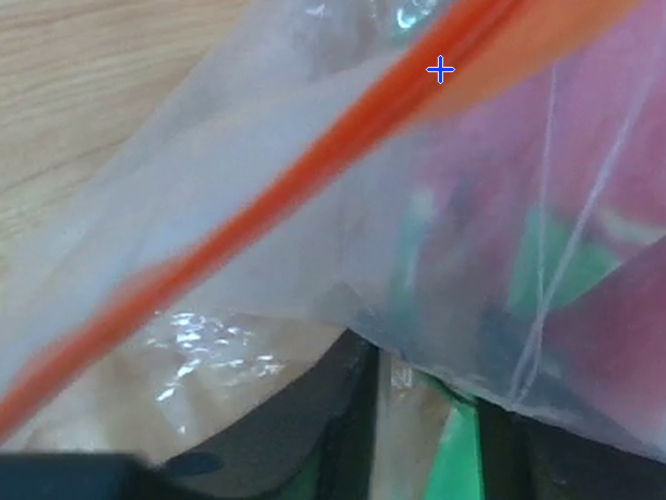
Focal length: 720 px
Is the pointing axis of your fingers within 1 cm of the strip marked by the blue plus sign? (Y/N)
N
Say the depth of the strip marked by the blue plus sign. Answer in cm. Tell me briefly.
16.6 cm or so.
